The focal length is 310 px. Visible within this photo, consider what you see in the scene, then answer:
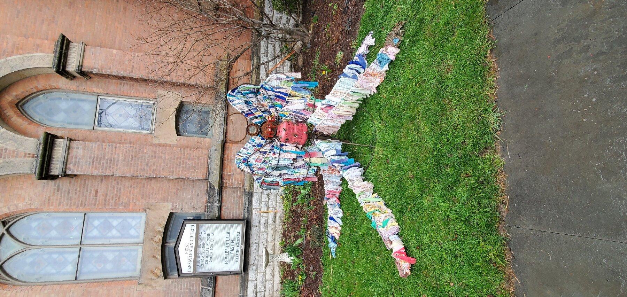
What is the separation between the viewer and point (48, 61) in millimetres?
7016

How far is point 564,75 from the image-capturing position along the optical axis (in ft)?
10.4

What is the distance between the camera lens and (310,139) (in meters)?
6.67

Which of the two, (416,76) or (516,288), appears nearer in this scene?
(516,288)

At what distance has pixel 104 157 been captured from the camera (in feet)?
23.9

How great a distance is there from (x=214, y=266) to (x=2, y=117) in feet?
19.4

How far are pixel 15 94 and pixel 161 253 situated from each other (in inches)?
197

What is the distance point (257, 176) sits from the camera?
660cm

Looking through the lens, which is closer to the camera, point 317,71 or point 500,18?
point 500,18

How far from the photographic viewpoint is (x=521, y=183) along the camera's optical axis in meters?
3.50

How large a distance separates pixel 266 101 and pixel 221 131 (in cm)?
274

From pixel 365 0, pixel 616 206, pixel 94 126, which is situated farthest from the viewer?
pixel 94 126

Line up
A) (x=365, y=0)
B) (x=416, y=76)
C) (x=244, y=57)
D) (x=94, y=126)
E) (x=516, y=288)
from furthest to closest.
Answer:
(x=244, y=57), (x=94, y=126), (x=365, y=0), (x=416, y=76), (x=516, y=288)

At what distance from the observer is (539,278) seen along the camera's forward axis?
3289mm

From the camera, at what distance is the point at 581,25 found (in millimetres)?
3043

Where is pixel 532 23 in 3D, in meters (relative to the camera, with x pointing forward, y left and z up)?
(3.54, -2.48, 1.42)

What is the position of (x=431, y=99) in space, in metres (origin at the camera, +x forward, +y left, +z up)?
(4.67, -1.77, 0.74)

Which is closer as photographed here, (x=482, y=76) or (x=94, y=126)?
(x=482, y=76)

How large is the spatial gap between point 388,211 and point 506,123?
239 cm

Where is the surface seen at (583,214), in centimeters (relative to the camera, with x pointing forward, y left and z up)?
(294, -255, -62)

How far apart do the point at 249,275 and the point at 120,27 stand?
7.38 metres

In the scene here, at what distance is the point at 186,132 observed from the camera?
333 inches

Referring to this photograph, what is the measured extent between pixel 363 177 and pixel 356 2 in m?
3.87
